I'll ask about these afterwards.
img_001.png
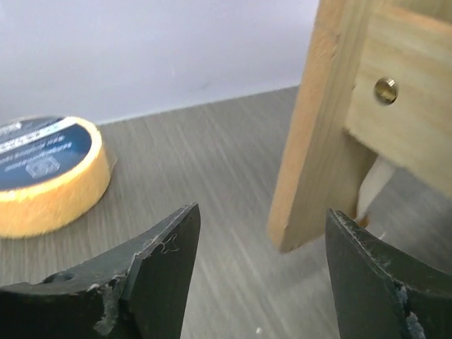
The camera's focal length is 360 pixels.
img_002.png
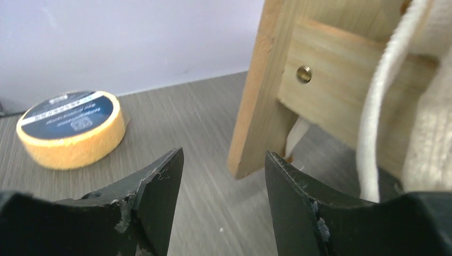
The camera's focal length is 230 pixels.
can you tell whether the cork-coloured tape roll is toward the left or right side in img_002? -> left
